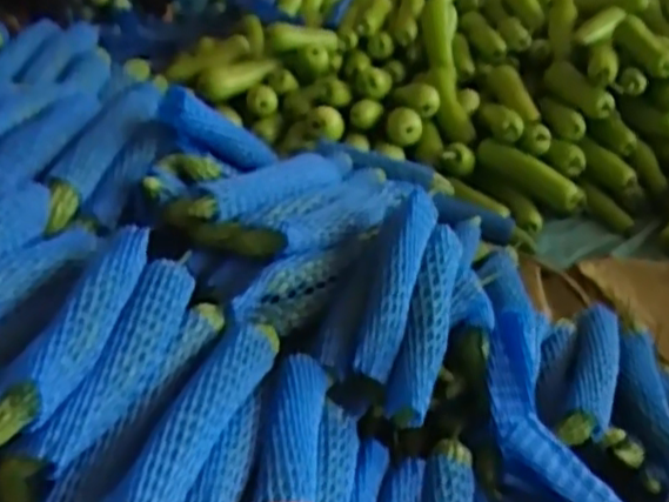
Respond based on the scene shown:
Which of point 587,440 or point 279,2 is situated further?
point 279,2

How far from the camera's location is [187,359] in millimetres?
731

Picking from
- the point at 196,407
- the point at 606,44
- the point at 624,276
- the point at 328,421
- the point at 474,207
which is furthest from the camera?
the point at 606,44

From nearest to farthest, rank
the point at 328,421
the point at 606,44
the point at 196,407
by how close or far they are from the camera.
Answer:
the point at 196,407, the point at 328,421, the point at 606,44

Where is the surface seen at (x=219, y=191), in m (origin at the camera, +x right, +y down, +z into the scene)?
(-0.127, -0.066, 0.862)

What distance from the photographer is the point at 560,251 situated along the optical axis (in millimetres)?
1453

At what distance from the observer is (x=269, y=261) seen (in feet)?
2.698

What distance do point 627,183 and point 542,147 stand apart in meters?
0.177

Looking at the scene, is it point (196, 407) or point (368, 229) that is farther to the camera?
point (368, 229)

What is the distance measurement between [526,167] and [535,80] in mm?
462

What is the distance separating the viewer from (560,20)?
1.720 metres

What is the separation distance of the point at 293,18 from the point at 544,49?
1.851 ft

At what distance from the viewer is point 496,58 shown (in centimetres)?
174.8

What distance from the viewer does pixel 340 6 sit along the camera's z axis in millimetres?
1902

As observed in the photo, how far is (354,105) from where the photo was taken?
5.144 ft

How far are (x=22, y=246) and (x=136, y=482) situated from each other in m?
0.282

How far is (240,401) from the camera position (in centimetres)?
71.5

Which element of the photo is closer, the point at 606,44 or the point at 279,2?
the point at 606,44

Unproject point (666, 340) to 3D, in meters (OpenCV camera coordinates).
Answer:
(0.489, 0.132, 1.152)

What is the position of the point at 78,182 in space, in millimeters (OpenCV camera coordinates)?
(-281, -75, 861)

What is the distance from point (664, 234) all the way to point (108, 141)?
0.994 meters

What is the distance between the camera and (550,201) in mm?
1429

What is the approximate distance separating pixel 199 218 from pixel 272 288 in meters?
0.115
